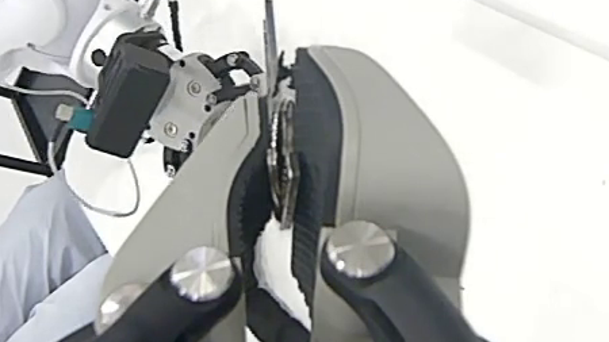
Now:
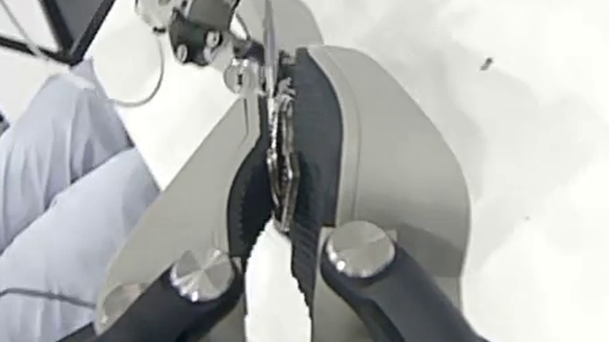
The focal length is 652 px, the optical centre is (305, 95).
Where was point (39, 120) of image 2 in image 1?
[17, 230]
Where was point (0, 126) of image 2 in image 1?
out of view
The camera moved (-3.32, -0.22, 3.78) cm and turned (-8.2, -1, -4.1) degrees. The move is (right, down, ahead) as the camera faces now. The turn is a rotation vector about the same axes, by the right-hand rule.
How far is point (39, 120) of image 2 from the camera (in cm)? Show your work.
Match in image 1: (17, 230)
Lens distortion: small
Corrected for the turn = (17, 230) rotated by (8.2, 1, 4.1) degrees = (30, 114)
Parallax in x = 30 - 39 = -9 px, too small to triangulate
Depth by eye ~ 102.0 cm
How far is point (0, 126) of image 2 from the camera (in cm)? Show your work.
Match in image 1: out of view, so can't triangulate
Depth by eye ~ 114.1 cm
